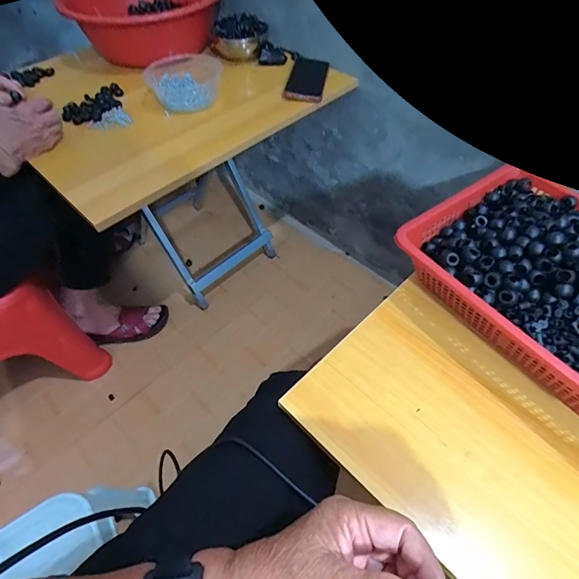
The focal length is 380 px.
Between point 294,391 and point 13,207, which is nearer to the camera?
point 294,391

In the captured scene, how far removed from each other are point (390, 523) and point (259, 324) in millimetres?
814

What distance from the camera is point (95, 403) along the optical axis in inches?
35.12

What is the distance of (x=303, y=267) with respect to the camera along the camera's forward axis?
1.174m

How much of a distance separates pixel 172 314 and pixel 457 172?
0.782 metres

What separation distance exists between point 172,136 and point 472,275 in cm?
57.2

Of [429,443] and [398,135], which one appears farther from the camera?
[398,135]

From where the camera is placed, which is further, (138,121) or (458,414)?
(138,121)

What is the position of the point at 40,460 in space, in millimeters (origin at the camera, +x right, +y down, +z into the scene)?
(-534, 366, 820)

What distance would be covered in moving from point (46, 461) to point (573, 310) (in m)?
0.978

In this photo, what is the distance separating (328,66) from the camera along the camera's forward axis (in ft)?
2.741

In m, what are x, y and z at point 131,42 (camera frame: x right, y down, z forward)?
(-0.357, -0.559, 0.866)

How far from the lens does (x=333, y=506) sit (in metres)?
0.254

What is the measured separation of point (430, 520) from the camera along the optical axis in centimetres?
31.8

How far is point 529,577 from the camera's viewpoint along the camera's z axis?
11.51 inches

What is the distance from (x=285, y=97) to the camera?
0.776m

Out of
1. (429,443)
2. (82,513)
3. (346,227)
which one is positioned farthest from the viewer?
(346,227)

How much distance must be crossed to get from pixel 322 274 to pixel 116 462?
70.7cm

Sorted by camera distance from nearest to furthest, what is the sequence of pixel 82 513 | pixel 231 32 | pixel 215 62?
pixel 82 513, pixel 215 62, pixel 231 32

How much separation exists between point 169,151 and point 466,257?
1.718 feet

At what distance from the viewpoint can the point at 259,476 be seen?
0.371 m

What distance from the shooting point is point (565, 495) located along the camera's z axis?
32.3 cm

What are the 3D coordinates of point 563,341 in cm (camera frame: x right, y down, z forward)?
(25.8, 4.9, 35.9)
